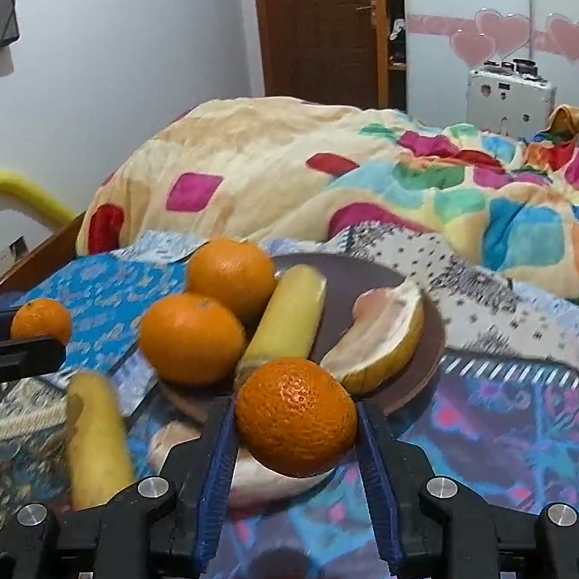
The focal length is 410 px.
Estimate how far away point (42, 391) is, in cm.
26.4
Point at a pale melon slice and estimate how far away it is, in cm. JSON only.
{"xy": [379, 343], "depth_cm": 23.6}
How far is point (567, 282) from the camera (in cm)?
41.8
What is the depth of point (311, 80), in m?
2.422
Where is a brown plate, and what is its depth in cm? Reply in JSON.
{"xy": [350, 275], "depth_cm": 33.4}
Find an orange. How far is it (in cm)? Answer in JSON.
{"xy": [295, 418], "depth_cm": 10.5}
